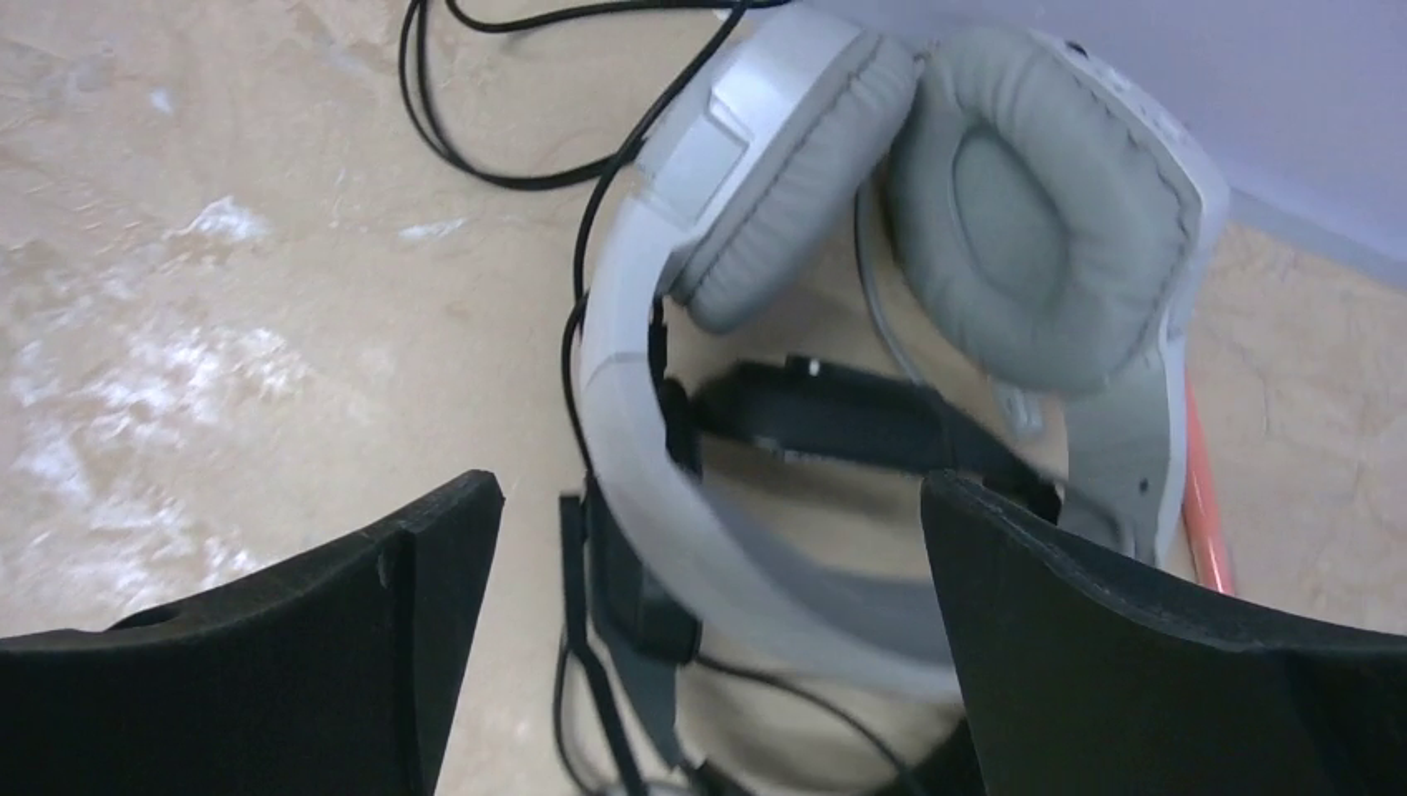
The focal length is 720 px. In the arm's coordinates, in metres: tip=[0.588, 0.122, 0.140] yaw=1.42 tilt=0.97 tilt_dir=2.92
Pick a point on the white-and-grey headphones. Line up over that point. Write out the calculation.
White-and-grey headphones: pixel (1057, 191)
Where the gripper would land: (703, 481)
Error right in the picture: about 0.103 m
Error up in the picture: about 0.080 m
Picture right, in the arm's axes = (cos(yaw), sin(yaw)) = (cos(1.42), sin(1.42)) = (0.150, 0.989)
Picture up, in the arm's axes = (-sin(yaw), cos(yaw)) = (-0.989, 0.150)
Move = error right * picture right + error up * picture up = 0.103 * (0.150, 0.989) + 0.080 * (-0.989, 0.150) = (-0.064, 0.114) m
New position = tip + move = (0.588, 0.122) + (-0.064, 0.114) = (0.524, 0.236) m
Distance to move = sqrt((-0.064)^2 + 0.114^2) = 0.131 m
Already lined up (within 0.02 m)? 0.131 >= 0.02, so no
